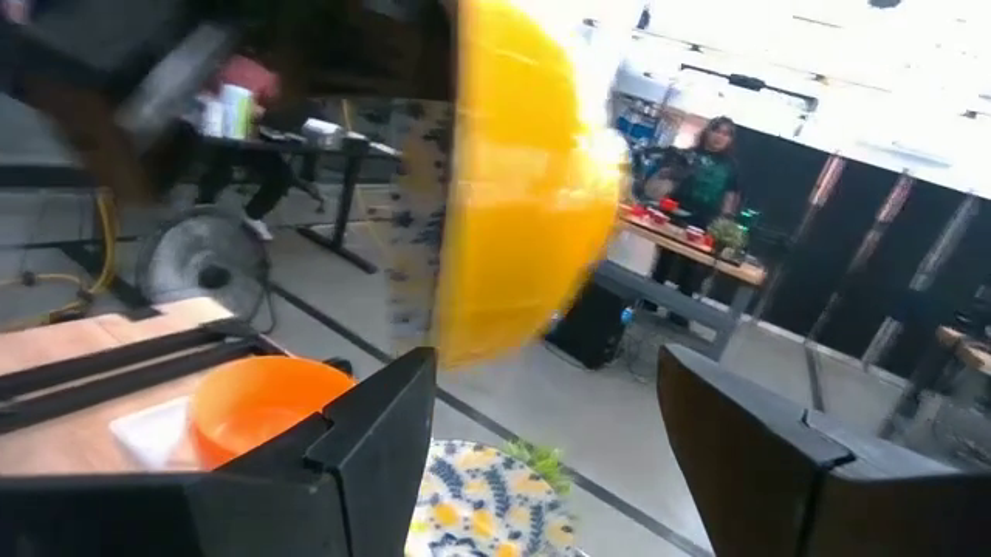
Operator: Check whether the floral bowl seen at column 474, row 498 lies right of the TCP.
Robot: No.
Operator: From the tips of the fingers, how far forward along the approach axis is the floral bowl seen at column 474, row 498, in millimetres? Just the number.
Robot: 171
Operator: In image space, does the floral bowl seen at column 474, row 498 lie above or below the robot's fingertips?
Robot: Below.
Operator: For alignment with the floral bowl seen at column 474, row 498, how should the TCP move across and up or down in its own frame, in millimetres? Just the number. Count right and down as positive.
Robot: [-33, 205]
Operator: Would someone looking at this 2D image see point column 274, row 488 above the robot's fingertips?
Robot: No.
